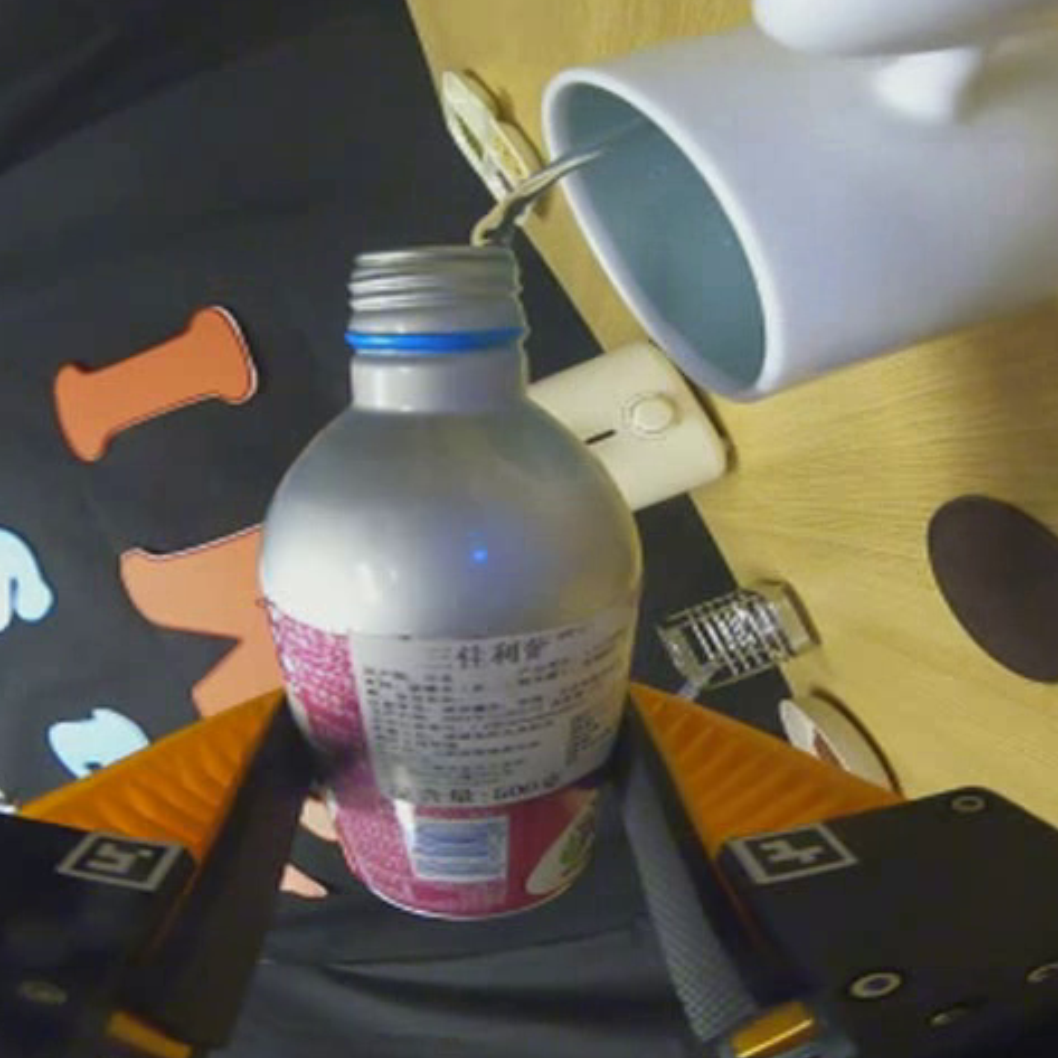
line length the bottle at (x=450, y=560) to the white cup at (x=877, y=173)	77mm
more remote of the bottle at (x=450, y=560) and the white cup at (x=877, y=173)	the bottle
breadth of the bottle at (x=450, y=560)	56mm
